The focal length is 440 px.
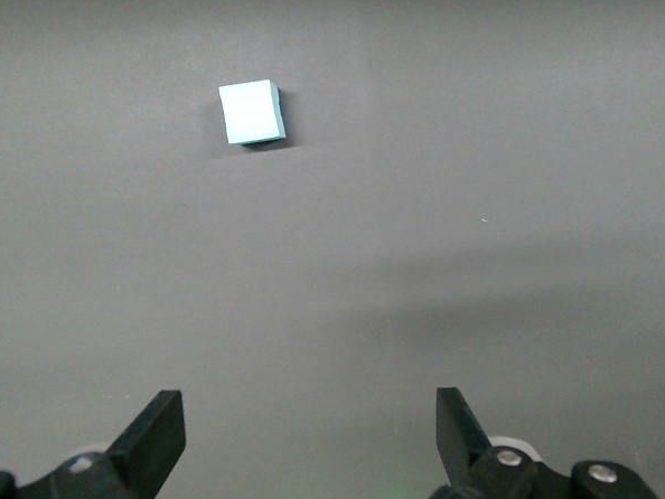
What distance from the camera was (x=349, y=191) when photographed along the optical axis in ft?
1.819

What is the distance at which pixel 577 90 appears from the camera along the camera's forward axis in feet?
1.735

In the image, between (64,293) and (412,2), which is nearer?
(412,2)

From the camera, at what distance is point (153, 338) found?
59.4 centimetres

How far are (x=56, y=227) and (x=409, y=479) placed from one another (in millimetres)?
605

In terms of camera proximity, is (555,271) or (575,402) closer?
(555,271)

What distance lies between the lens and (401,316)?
58.7 cm

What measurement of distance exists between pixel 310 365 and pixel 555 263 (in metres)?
0.359

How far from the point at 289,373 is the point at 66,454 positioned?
0.352 meters

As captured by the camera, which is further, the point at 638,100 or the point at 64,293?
the point at 64,293

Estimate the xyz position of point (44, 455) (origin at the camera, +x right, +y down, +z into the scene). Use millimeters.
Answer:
(-420, 301, 631)

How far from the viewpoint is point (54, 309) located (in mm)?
586

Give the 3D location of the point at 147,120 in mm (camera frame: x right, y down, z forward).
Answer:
(-229, -160, 538)

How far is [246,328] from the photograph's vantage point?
1.938ft

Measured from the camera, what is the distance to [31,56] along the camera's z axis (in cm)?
52.3

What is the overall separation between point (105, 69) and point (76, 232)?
20.7cm

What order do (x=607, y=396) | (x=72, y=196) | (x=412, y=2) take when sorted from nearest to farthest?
(x=412, y=2) < (x=72, y=196) < (x=607, y=396)

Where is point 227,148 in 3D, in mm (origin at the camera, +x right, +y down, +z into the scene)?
(-131, -127, 545)

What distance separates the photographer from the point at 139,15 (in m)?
0.514

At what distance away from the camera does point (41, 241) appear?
1.862 feet

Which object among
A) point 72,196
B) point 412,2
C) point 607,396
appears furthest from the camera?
point 607,396

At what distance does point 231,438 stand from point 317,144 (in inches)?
16.95

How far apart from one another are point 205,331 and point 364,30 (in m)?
0.435
